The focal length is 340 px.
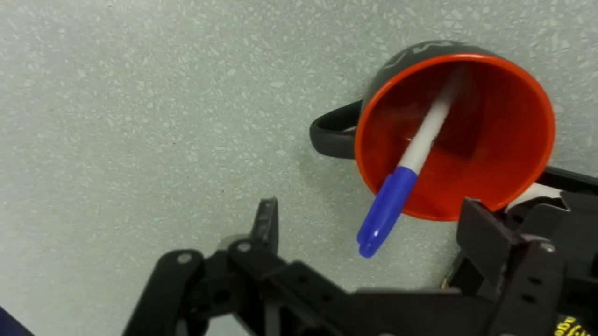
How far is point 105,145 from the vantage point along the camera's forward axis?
12.56 inches

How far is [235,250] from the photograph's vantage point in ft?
0.371

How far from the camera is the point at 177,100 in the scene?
11.11 inches

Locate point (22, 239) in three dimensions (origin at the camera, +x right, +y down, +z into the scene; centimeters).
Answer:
(-33.6, 8.6, 41.6)

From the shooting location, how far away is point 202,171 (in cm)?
31.3

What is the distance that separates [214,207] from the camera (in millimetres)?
332

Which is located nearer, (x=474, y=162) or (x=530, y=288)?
(x=530, y=288)

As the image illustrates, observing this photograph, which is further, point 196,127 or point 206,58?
point 196,127

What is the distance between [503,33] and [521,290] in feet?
0.613

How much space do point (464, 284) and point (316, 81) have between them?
7.69 inches

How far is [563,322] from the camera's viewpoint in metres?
0.233

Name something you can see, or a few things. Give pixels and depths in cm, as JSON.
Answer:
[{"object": "smooth marker", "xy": [409, 165], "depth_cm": 17.7}, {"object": "red-rimmed mug", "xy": [509, 129], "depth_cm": 18.3}]

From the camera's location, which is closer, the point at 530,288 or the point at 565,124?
the point at 530,288

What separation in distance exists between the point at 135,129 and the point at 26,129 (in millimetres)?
118

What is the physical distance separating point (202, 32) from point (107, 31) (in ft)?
0.257

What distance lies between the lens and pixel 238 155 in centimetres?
29.8

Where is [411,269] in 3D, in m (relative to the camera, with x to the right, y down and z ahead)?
(0.105, 0.095, 0.324)

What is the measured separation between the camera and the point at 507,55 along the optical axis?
0.725 feet
